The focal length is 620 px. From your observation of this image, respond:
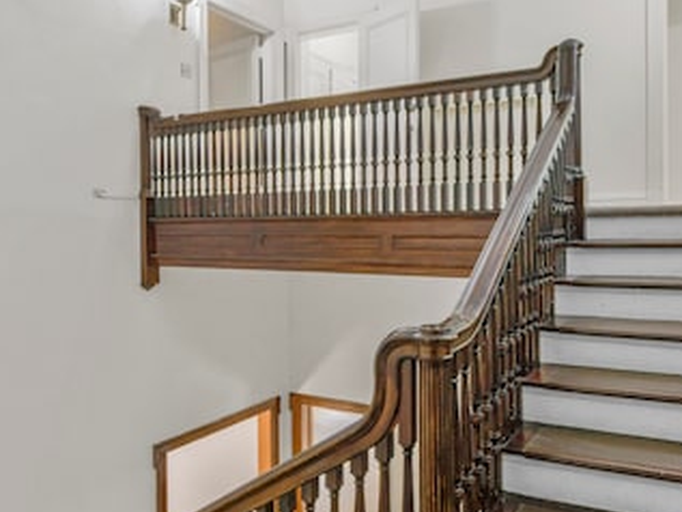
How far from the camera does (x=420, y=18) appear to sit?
16.0 ft

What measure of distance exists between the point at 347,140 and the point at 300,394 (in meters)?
2.67

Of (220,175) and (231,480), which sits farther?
(231,480)

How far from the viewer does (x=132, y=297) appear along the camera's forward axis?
4.32 meters

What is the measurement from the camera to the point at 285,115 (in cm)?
383

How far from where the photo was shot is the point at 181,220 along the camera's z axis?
4220mm

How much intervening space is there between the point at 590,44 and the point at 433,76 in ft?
4.09

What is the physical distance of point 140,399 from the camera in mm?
4399

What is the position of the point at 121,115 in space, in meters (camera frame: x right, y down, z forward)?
(-1.42, -0.93, 4.21)

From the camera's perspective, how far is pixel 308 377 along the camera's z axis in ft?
18.9

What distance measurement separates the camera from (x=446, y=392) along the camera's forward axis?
5.05 feet

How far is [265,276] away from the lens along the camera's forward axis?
18.5ft

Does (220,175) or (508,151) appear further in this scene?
(220,175)

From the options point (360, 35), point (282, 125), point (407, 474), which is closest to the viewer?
point (407, 474)

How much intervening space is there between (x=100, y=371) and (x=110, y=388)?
145mm

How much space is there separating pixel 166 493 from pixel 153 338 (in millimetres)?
1106

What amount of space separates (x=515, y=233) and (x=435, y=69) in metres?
3.22

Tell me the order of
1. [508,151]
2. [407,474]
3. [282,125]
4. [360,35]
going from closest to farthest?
[407,474]
[508,151]
[282,125]
[360,35]

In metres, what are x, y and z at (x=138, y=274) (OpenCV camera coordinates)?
(-1.34, 0.11, 4.36)

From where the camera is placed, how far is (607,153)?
4.19m

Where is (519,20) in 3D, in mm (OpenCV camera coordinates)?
(1348, -1769, 4464)

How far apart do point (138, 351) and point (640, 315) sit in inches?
128

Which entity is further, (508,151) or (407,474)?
(508,151)
